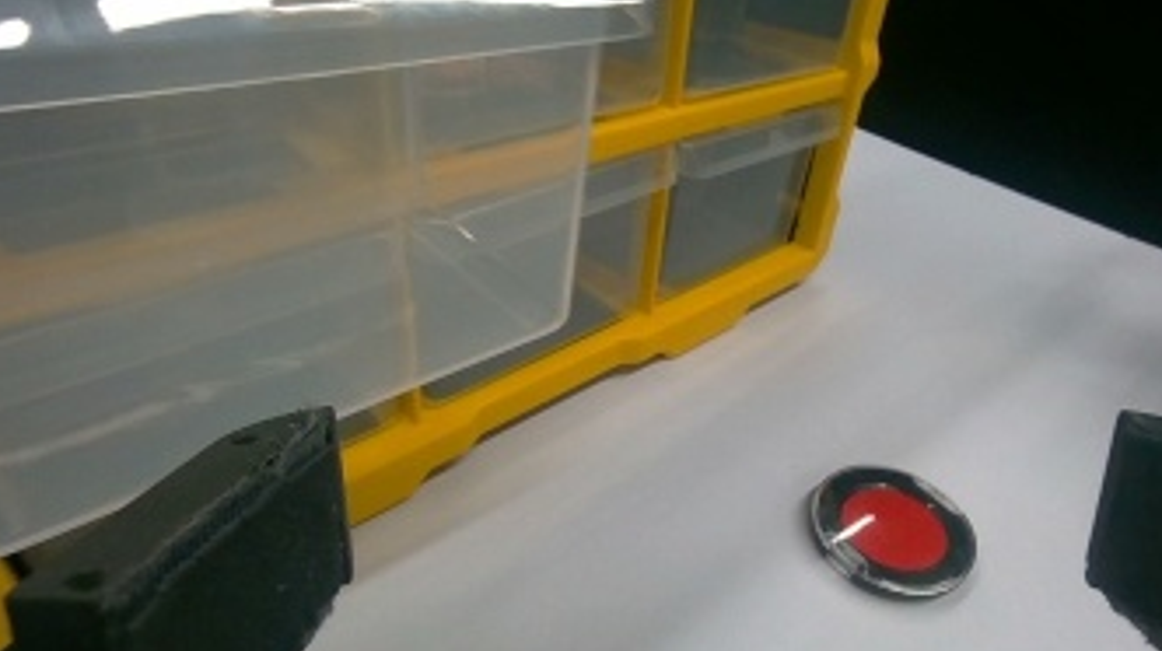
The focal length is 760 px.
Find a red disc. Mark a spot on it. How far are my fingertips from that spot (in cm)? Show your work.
Where the fingertips would meet: at (715, 435), depth: about 11.4 cm
Red disc: at (894, 533), depth: about 28.7 cm
Forward = object depth - fingertip depth = 28.7 - 11.4 = 17.3 cm
Right of the fingertips: about 8.2 cm
Down from the fingertips: about 4.9 cm
Total distance = sqrt(forward^2 + right^2 + down^2) = sqrt(17.3^2 + 8.2^2 + 4.9^2) = 19.8 cm
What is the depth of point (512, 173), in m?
0.144
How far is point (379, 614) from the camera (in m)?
0.246
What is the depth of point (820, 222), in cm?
41.7
